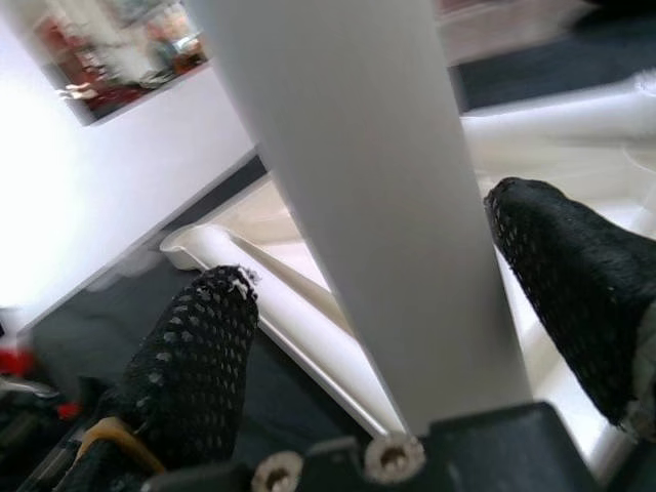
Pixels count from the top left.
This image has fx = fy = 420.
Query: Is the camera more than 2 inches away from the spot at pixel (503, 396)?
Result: yep
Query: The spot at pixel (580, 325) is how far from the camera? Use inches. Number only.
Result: 2.7
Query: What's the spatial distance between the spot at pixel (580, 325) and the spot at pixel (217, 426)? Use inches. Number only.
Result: 2.5
